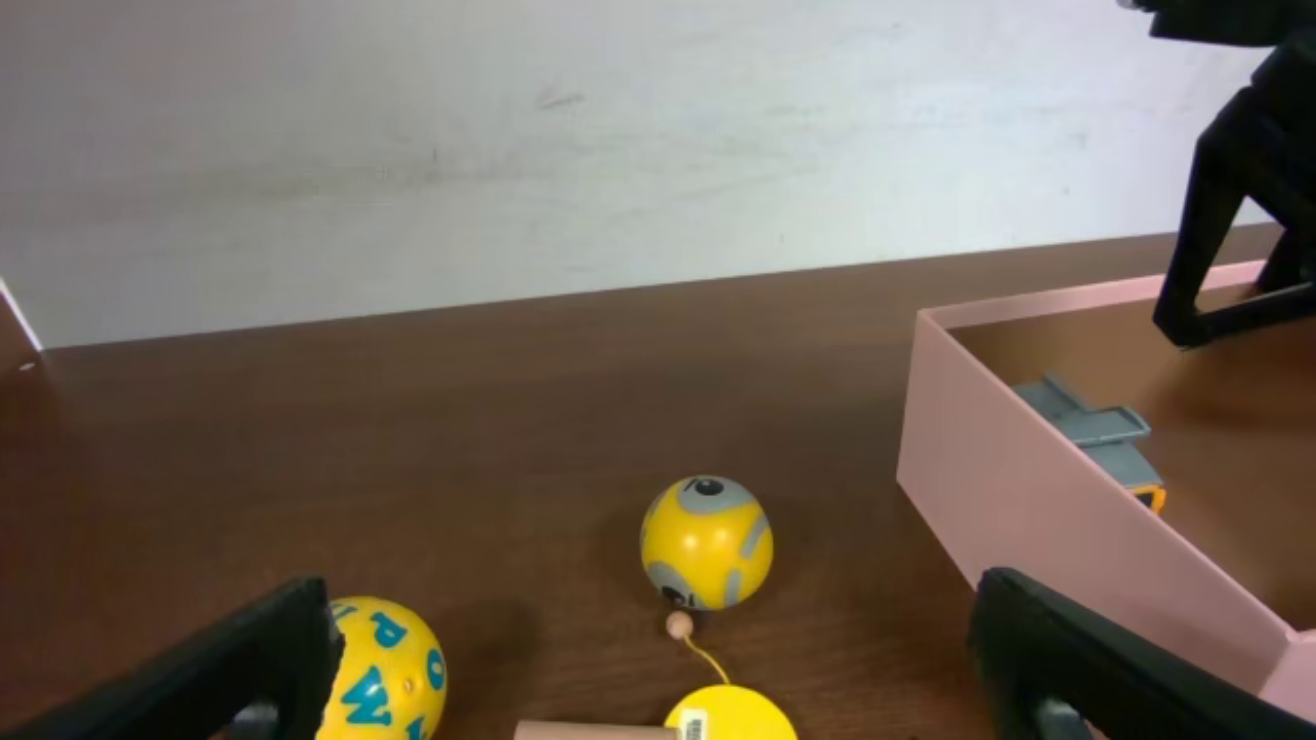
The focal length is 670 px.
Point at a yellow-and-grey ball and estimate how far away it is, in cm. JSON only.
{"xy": [706, 533], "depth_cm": 26.8}
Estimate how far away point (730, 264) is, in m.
0.62
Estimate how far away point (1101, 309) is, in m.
0.32
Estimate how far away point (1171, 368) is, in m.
0.33
